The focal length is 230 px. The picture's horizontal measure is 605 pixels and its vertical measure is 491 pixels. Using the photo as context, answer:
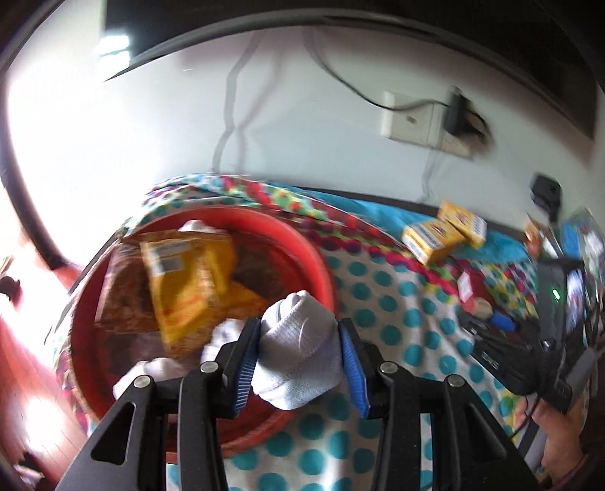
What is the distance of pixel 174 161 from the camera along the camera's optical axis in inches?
17.61

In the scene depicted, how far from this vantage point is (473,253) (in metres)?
0.303

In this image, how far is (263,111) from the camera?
0.350 m

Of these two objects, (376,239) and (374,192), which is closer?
(376,239)

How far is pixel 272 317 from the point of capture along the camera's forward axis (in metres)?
0.110

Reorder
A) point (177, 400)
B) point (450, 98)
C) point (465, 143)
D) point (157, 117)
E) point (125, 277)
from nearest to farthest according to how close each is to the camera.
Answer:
1. point (177, 400)
2. point (125, 277)
3. point (450, 98)
4. point (465, 143)
5. point (157, 117)

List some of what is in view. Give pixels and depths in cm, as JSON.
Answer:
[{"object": "rolled grey sock", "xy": [299, 340], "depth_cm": 9.9}, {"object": "red bowl", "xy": [318, 260], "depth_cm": 24.5}]

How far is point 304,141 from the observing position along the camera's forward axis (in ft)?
1.248

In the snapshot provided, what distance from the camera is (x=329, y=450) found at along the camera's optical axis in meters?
0.133

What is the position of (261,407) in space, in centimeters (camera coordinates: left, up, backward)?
(3.2, -12.7, -17.1)

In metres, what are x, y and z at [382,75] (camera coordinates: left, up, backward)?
(-0.134, 0.298, -0.266)

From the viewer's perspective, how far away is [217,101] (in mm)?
342

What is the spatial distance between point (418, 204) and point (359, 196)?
0.409ft

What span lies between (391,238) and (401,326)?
14.3 centimetres

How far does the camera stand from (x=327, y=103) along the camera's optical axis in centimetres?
32.3

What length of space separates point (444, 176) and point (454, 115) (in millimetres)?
140

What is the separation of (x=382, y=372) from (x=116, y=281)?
0.258 metres

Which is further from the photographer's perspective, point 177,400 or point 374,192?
point 374,192
